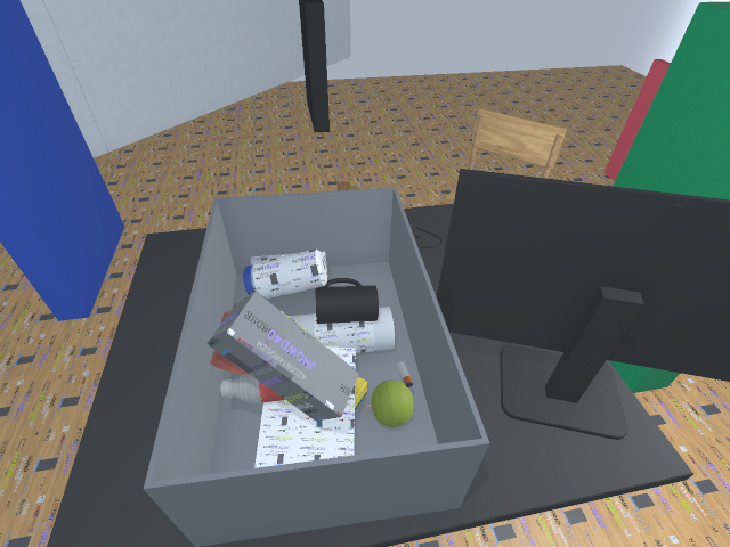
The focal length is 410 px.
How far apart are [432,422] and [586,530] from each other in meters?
1.13

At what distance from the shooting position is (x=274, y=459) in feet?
2.14

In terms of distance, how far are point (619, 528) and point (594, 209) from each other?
4.743 feet

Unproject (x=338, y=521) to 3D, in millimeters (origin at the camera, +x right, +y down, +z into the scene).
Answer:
(-40, 368, 615)

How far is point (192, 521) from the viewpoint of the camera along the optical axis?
0.54 meters

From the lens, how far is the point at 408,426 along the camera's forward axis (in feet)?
2.45

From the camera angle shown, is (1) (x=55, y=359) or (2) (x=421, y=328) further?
(1) (x=55, y=359)

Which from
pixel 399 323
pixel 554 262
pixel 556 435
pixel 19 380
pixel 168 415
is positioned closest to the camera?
pixel 168 415

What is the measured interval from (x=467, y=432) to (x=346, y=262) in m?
0.59

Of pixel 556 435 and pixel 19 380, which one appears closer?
pixel 556 435

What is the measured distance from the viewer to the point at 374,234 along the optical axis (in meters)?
1.01

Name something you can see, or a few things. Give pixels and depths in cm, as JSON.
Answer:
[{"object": "monitor", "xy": [586, 290], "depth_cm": 63.3}, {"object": "mug", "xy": [346, 302], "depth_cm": 76.0}, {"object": "box", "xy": [285, 358], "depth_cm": 56.3}, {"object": "jar", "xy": [286, 274], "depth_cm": 74.1}]

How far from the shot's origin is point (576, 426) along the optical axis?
74.2 cm

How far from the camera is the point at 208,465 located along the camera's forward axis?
26.60 inches

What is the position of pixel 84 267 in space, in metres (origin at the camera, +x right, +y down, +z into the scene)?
(-1.443, -0.032, 2.136)

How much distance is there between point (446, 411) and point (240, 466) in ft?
1.16

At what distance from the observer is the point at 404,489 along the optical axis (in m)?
0.56

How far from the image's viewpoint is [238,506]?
527 millimetres
